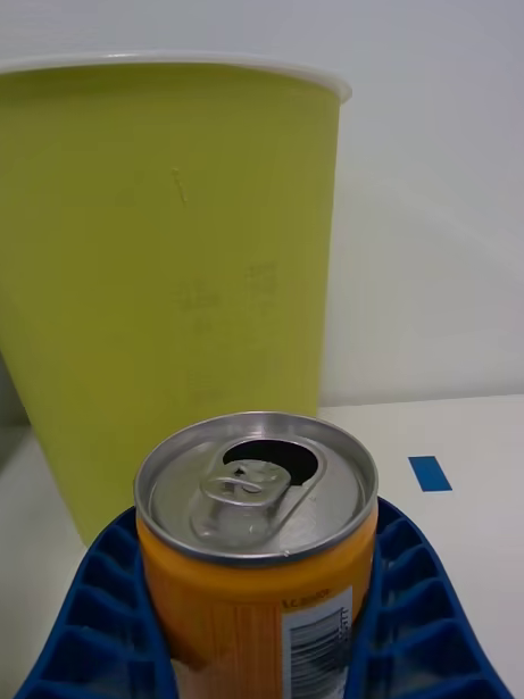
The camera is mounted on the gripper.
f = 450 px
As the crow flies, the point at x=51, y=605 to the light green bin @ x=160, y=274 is 181 millimetres.
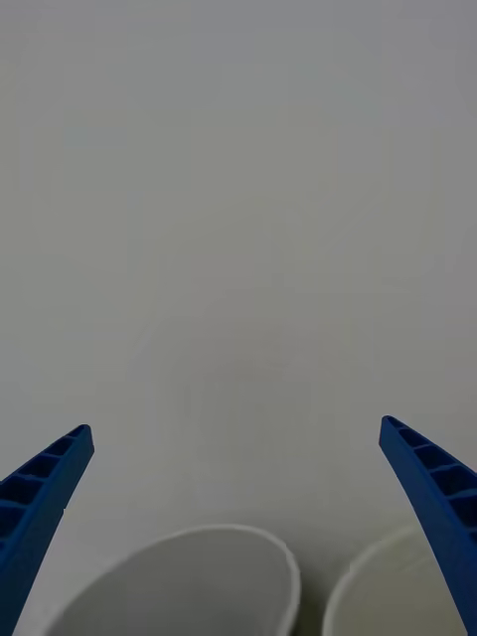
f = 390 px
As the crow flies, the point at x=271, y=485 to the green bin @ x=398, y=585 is 129 millimetres.
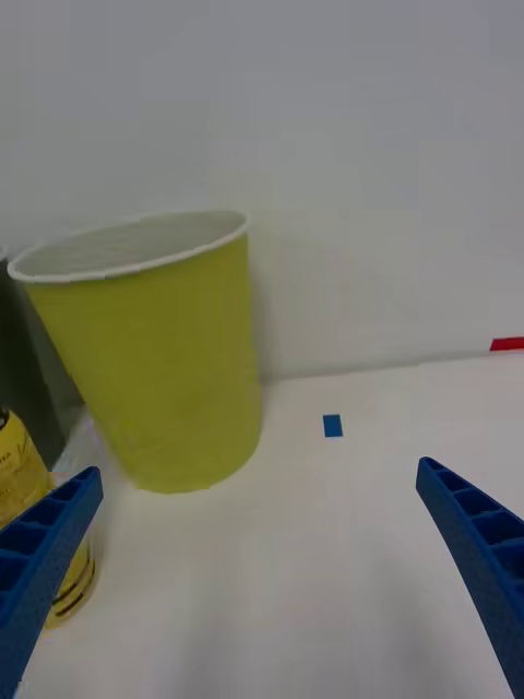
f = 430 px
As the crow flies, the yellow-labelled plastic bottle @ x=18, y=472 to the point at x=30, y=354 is 202 millimetres.
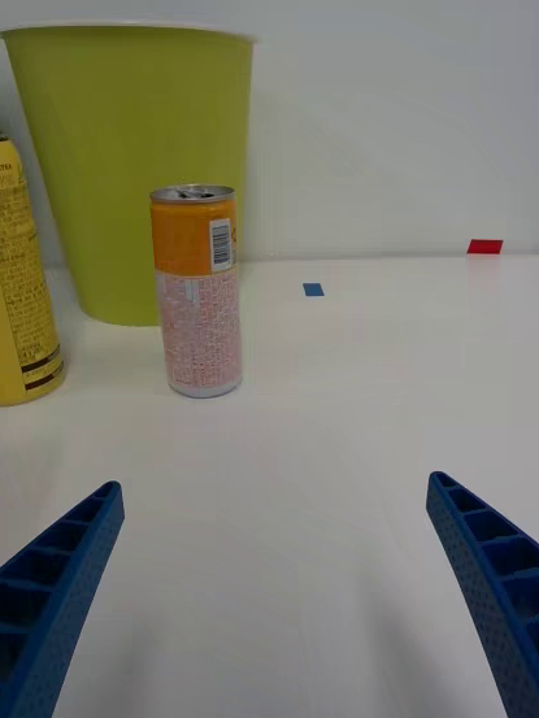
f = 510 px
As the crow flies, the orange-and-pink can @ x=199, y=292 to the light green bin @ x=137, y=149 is 144 millimetres.
